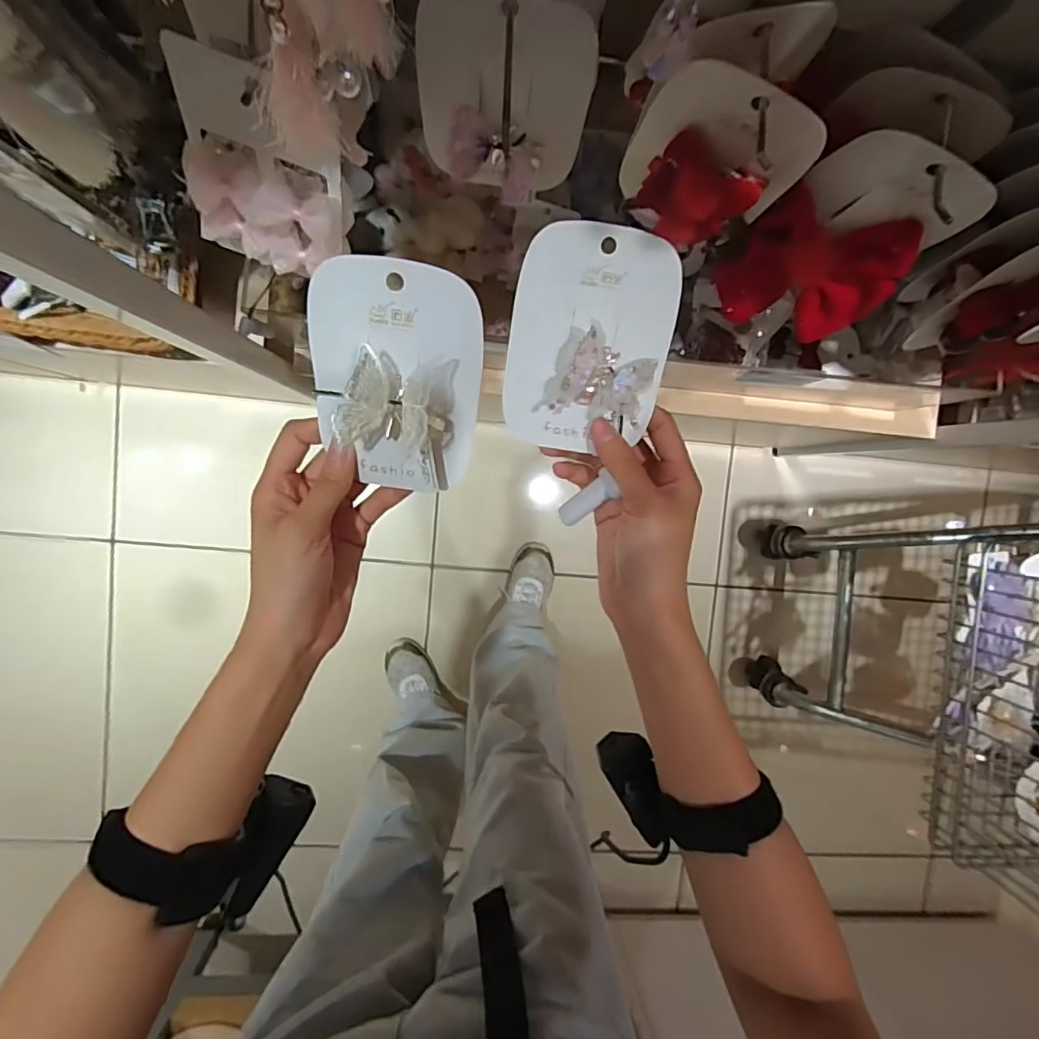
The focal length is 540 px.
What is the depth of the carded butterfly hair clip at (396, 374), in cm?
26.5
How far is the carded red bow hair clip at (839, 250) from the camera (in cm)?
31.9
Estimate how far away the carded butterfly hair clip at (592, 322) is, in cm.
28.6
